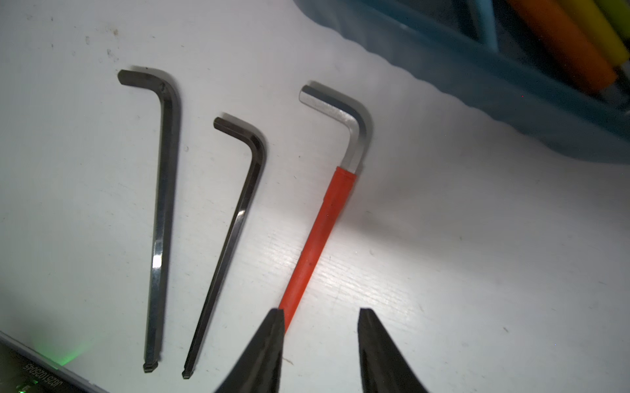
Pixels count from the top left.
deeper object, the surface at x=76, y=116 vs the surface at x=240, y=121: the surface at x=76, y=116
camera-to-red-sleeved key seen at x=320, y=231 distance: 5.8 inches
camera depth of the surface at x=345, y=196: 5.6 inches
